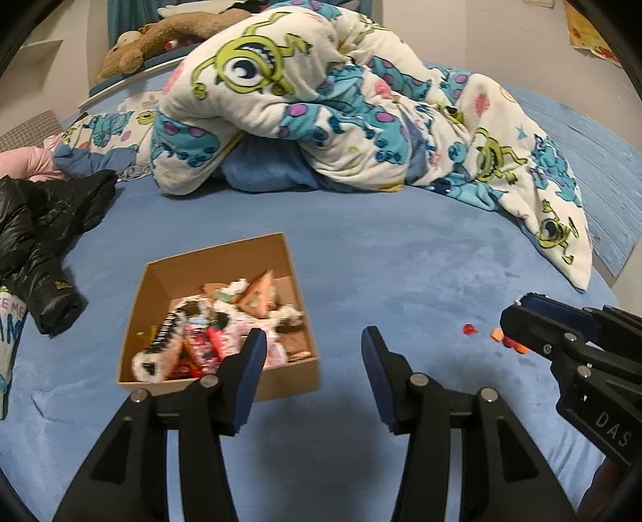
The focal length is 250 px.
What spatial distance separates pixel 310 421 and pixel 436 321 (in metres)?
0.20

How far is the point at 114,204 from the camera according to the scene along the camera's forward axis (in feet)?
2.04

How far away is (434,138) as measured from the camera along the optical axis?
510 millimetres

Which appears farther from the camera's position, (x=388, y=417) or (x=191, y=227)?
(x=191, y=227)

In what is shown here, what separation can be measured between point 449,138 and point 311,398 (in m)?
0.67

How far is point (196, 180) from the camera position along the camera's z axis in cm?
53.3

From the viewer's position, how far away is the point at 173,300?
332mm

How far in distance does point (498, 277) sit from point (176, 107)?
670 millimetres

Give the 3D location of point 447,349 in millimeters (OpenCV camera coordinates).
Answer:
(163, 99, 259)

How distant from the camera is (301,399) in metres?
0.23

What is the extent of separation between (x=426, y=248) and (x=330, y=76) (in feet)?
1.36

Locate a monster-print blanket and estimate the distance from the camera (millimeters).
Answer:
[321, 105], 429 millimeters

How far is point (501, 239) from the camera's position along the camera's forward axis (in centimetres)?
40.6

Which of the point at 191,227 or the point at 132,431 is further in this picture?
the point at 191,227

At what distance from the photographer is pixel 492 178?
0.52m

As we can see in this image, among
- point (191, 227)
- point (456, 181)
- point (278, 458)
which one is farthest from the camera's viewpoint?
point (456, 181)

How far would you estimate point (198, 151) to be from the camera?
1.501 feet

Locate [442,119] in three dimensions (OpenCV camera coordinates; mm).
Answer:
(355, -415, 523)

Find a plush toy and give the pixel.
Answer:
(160, 40)
